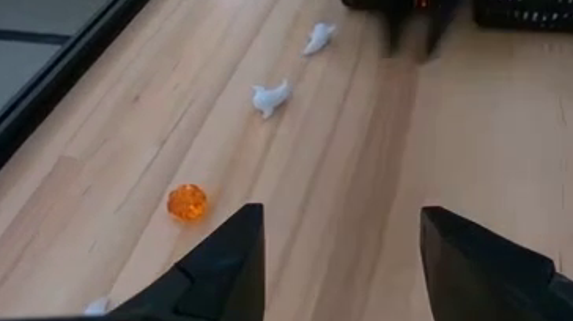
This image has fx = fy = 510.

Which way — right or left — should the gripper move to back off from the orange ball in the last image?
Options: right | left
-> right
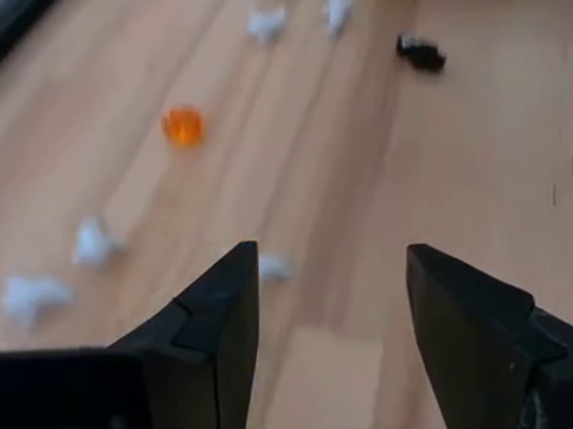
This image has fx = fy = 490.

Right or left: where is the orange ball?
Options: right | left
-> left
